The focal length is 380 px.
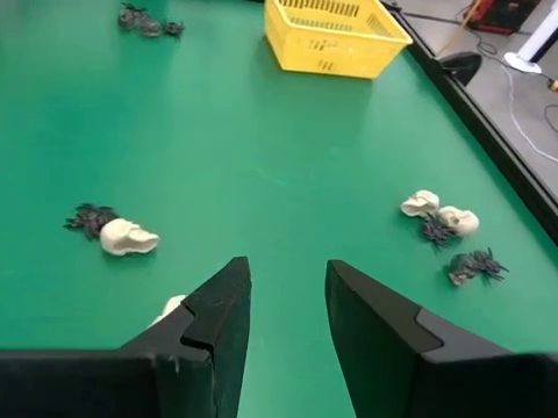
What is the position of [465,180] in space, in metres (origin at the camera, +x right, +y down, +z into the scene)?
(0.188, -0.029, 0.393)

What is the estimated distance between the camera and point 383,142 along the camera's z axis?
0.398m

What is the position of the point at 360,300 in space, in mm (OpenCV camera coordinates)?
(16, 19, 77)

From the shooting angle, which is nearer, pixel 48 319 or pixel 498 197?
pixel 48 319

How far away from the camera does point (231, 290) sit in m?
0.082

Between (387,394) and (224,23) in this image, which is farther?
(224,23)

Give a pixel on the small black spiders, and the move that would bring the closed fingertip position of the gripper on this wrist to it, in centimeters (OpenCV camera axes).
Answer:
(474, 267), offset (14.6, 2.6, 18.7)

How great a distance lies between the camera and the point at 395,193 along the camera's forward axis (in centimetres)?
34.9

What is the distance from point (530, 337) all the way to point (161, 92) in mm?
363

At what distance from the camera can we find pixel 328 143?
37.1cm

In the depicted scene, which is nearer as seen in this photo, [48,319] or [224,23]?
[48,319]

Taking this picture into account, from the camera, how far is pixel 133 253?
0.237 m

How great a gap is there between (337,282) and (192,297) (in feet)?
0.112

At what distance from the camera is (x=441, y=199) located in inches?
14.25

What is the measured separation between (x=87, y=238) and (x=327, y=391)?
0.174m

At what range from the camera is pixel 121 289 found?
0.721 feet

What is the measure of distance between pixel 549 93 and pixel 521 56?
51.9cm

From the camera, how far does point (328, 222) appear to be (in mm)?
303
